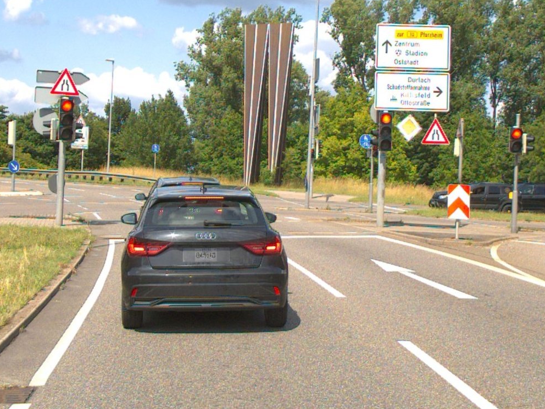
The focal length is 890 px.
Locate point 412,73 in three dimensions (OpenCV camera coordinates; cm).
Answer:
(422, -374, 2678)

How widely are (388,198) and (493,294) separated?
143ft

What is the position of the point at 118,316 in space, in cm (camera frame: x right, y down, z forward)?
(-171, 119, 983)

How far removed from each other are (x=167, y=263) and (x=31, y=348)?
154 centimetres

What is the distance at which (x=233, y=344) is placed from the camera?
27.2 feet

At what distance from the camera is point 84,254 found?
1635cm

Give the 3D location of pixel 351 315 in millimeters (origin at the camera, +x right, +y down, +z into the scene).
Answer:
(873, 1170, 9941)

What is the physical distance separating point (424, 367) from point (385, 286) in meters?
5.44

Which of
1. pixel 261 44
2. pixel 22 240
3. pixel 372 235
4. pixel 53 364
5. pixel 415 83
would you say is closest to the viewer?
pixel 53 364

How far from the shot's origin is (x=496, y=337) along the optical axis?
8.97 metres

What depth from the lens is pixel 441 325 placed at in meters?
9.53

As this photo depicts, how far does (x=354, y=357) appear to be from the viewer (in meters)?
7.70

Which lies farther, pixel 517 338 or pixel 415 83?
pixel 415 83

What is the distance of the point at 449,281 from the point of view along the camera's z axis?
43.9ft

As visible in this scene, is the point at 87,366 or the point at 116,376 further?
the point at 116,376

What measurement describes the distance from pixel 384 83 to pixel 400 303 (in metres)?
16.6

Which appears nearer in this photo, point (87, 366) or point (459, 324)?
point (87, 366)

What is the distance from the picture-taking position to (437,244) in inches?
792

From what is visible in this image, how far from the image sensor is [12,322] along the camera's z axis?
8719 millimetres

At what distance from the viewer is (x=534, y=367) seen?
24.8ft

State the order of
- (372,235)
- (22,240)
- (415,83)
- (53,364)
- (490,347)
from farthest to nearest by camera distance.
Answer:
(415,83), (372,235), (22,240), (490,347), (53,364)

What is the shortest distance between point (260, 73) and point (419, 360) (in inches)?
2398

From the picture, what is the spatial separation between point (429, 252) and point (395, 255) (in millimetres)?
982
